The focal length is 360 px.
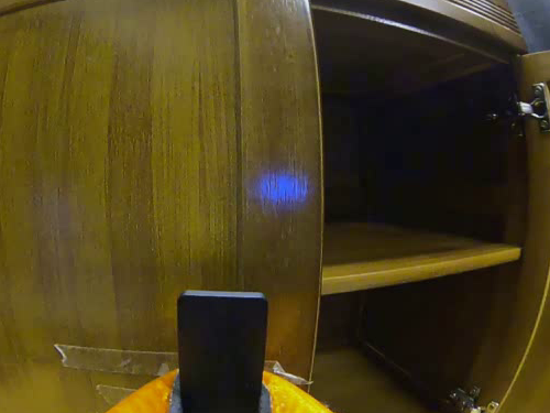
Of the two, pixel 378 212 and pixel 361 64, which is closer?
pixel 361 64

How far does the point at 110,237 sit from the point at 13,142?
74 millimetres

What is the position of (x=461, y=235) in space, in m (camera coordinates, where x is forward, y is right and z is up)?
(0.364, 0.216, -0.034)

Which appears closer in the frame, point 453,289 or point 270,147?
point 270,147

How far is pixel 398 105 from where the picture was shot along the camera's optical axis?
18.39 inches

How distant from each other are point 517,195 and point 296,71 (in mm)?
273

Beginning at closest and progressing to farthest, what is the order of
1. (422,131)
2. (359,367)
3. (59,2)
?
(59,2) < (422,131) < (359,367)

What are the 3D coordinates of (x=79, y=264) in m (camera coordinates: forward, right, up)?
(0.143, -0.090, -0.031)

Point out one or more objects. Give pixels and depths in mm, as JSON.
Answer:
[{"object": "black door handle", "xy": [220, 367], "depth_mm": 113}]

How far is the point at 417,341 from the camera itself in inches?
17.20

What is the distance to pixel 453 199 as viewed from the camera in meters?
0.38

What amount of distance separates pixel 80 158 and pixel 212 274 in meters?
0.09

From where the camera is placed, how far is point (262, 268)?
15.0 cm

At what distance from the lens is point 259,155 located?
14.8 cm

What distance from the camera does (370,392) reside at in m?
0.44

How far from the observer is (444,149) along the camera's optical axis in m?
0.39

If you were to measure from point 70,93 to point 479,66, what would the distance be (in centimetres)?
36.3

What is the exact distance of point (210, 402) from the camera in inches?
4.36
